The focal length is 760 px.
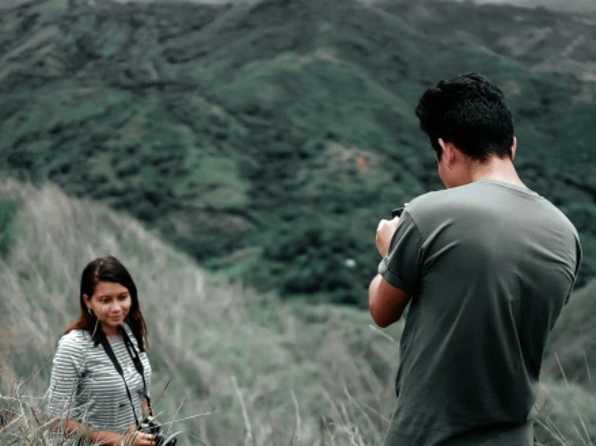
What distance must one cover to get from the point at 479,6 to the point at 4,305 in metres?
7.92

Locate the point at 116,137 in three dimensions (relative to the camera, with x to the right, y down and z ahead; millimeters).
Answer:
(-1975, -926, 8446)

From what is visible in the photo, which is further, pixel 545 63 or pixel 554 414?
pixel 545 63

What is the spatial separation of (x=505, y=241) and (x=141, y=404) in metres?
1.48

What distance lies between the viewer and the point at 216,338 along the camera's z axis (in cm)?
619

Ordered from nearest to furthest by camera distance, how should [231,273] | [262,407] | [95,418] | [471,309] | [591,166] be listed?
[471,309] < [95,418] < [262,407] < [231,273] < [591,166]

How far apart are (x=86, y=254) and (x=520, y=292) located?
5.17m

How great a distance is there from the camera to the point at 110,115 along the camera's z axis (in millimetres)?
8651

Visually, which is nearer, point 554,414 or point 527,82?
point 554,414

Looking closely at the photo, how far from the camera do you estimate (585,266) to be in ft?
25.7

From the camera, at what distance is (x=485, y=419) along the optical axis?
149 centimetres

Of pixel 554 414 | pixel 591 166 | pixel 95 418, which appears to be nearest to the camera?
pixel 95 418

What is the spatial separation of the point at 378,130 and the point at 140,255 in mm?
3803

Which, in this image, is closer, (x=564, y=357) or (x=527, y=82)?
(x=564, y=357)

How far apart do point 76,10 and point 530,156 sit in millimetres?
5662

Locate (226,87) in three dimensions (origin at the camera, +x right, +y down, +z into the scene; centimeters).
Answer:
(-91, -172, 980)

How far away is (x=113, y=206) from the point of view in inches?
309

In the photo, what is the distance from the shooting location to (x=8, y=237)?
19.4 ft

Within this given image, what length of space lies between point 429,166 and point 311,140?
1.49 m

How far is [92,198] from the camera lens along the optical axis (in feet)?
25.4

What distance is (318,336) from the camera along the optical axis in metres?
6.83

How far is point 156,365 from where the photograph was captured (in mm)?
5366

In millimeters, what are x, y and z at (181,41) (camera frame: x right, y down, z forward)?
(-1457, -2278, 9751)
